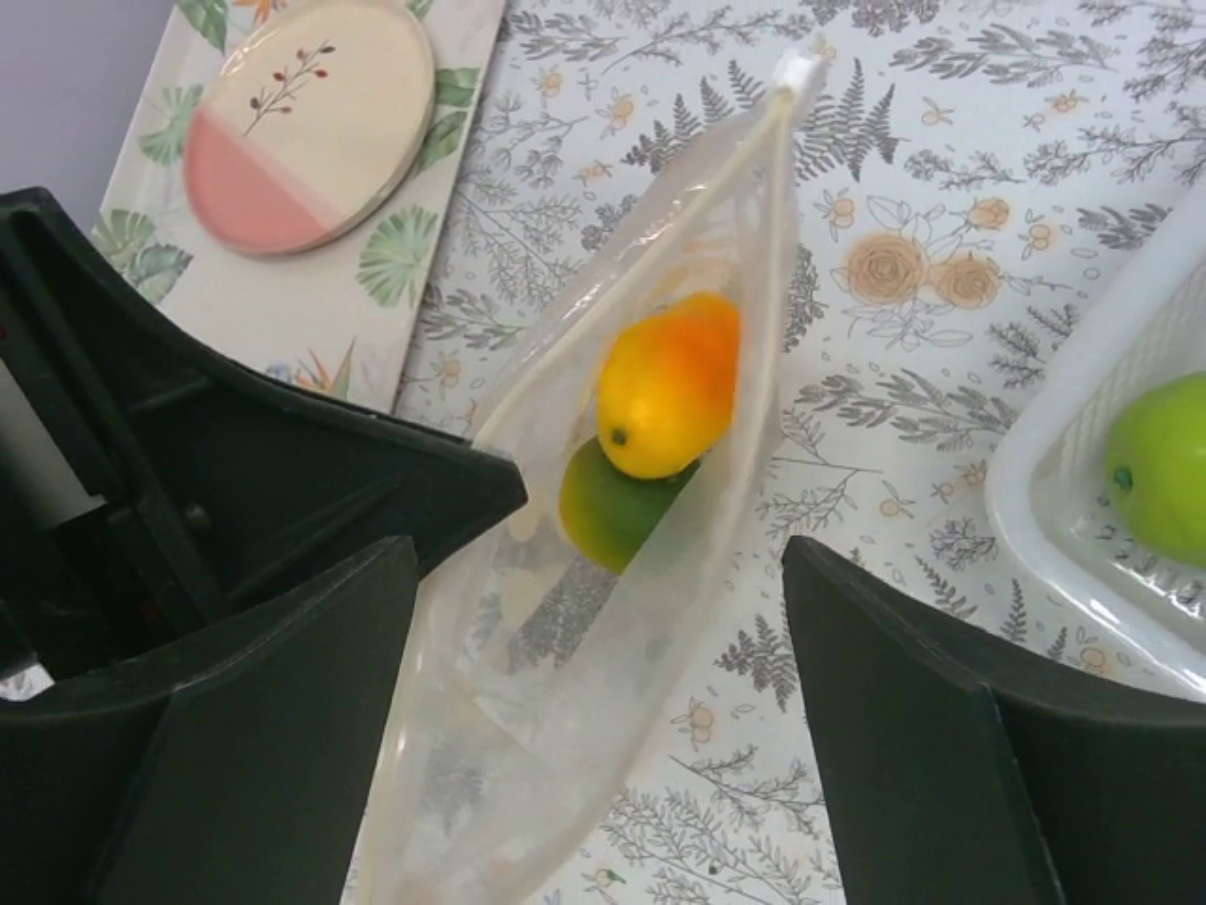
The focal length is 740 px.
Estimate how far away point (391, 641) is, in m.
0.134
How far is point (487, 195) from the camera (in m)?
0.479
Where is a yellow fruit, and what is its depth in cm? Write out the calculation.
Position in the image: (668, 381)
Edge pixels: (659, 477), (672, 308)
Apparent span = √((672 − 659)² + (477 − 308)²) = 169 px
Actual span ≈ 7.2 cm
Depth = focal length × actual span ÷ apparent span = 740 × 7.2 ÷ 169 = 31.5 cm
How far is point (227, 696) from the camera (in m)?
0.077
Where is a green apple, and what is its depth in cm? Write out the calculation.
Position in the image: (1157, 434)
Edge pixels: (1156, 389), (1156, 551)
Apparent span = 551 − 389 = 162 px
Actual span ≈ 6.3 cm
Depth = focal length × actual span ÷ apparent span = 740 × 6.3 ÷ 162 = 28.8 cm
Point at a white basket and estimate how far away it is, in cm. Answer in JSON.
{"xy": [1140, 338], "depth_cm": 26.1}
